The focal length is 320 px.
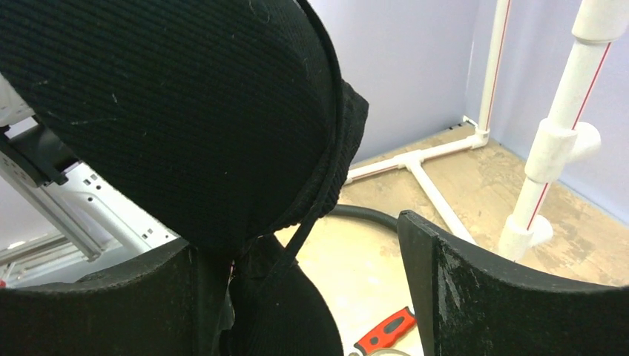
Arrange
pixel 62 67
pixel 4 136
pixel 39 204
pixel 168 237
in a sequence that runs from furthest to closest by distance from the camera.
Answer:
pixel 39 204 > pixel 168 237 > pixel 4 136 > pixel 62 67

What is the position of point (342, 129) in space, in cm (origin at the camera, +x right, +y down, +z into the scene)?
(0.7, -1.8, 11.0)

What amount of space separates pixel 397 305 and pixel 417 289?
46.3 cm

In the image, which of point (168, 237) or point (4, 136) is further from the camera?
point (168, 237)

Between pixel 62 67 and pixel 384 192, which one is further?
pixel 384 192

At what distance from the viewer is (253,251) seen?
0.384 ft

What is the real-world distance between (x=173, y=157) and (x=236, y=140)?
16 mm

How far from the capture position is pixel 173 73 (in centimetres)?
7.4

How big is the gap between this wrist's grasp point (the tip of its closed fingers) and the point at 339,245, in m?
0.52

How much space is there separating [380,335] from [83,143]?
1.672 ft

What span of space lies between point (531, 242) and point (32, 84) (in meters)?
0.50

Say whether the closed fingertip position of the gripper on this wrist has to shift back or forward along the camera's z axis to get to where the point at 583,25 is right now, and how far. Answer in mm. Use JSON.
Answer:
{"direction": "forward", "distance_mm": 101}

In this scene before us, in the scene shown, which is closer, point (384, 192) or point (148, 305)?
point (148, 305)

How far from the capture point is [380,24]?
69.6 cm

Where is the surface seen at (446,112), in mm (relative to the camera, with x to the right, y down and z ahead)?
(358, -202, 911)

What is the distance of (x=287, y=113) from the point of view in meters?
0.09

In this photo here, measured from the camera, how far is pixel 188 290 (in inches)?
3.69

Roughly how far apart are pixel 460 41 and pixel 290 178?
854 mm

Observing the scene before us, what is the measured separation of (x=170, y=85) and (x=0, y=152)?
45.3 centimetres

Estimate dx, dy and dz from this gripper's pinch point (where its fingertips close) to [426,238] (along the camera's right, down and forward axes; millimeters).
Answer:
(38, 4, -40)

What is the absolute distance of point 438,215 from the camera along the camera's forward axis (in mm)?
669

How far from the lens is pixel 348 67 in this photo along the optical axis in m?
0.73

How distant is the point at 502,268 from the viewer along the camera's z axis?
0.262ft

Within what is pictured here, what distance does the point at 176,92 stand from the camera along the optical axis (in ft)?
0.25

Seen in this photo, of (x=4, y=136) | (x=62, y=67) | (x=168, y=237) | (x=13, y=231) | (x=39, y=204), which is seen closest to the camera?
(x=62, y=67)

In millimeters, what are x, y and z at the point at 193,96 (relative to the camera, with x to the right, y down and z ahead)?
(-31, -21, 77)

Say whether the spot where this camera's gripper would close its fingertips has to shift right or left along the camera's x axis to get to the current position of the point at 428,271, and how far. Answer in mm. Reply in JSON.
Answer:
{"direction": "right", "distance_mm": 38}
